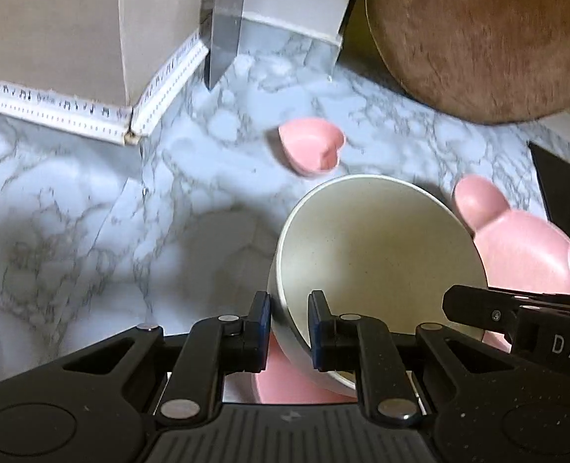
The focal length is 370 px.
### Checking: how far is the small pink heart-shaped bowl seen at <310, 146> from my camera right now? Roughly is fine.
385 millimeters or so.

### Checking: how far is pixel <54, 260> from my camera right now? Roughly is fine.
266 millimeters or so.

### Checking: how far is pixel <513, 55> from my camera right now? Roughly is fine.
374 millimeters or so.

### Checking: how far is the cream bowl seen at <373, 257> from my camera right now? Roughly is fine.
204 millimeters or so.

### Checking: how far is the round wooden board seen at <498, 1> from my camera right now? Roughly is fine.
316 millimeters or so.

